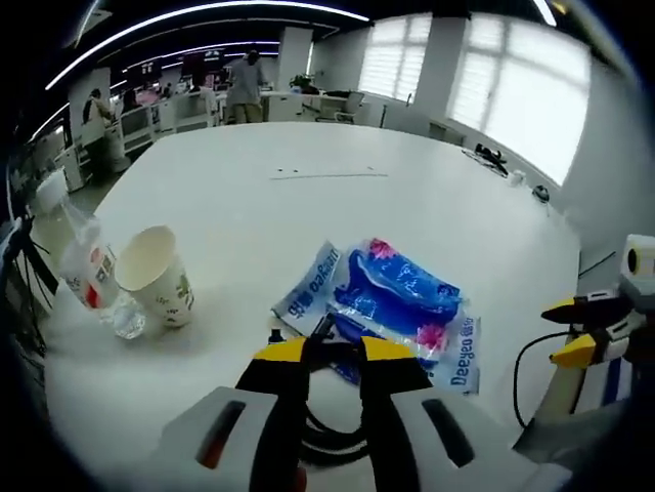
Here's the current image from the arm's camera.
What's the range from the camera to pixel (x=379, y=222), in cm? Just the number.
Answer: 35
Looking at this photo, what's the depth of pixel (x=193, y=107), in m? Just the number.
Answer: 1.68
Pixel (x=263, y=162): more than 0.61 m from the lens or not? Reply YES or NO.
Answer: NO
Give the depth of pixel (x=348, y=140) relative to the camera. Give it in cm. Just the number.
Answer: 72
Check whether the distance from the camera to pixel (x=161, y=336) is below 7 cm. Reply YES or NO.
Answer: NO
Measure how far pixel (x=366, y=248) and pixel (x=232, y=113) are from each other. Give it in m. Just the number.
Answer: 2.85
